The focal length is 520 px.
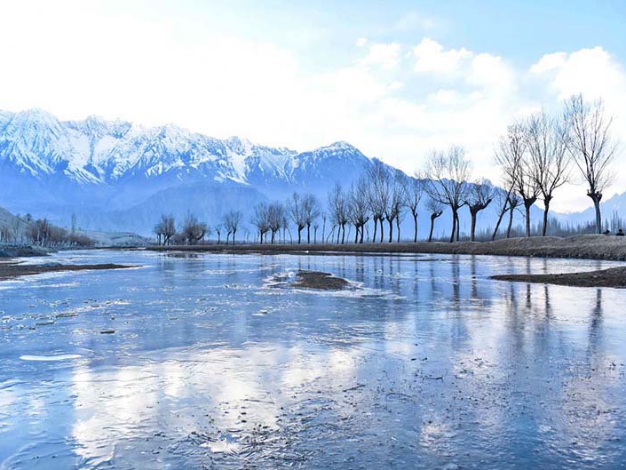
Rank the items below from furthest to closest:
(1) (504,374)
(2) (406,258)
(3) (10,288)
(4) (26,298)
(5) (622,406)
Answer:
(2) (406,258), (3) (10,288), (4) (26,298), (1) (504,374), (5) (622,406)

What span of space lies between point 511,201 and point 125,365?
72.0 m

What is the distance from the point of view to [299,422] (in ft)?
19.6

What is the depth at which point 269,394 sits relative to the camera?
7067 millimetres

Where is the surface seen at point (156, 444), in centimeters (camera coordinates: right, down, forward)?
(-163, 219, 537)

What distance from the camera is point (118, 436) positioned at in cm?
558

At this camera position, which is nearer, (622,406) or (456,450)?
(456,450)

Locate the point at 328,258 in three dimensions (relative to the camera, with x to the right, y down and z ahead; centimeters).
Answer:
(165, 250, 5371)

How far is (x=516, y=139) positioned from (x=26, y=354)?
6857 centimetres

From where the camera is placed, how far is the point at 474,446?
17.4 ft

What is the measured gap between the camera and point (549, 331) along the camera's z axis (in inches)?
446

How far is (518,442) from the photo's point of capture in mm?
5411

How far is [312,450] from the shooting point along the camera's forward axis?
17.1ft

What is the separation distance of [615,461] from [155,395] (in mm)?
5412

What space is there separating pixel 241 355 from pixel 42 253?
81.0m

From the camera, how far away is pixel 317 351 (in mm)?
9579

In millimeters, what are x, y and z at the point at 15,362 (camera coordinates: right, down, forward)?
(-5130, 2206, 8856)

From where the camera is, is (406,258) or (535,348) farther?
(406,258)

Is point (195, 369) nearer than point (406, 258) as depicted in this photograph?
Yes

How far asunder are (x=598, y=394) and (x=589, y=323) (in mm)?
6066

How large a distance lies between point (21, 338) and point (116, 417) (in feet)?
20.1

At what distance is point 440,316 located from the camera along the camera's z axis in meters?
13.7

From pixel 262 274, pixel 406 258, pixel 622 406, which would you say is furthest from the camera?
pixel 406 258
